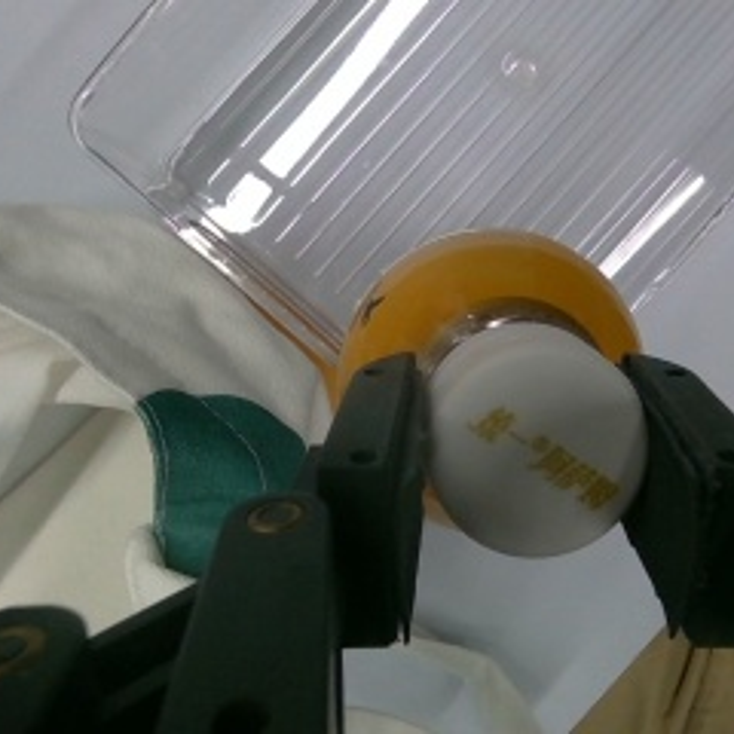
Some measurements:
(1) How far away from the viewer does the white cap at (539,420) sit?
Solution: Approximately 90 mm
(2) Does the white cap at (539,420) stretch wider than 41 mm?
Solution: No
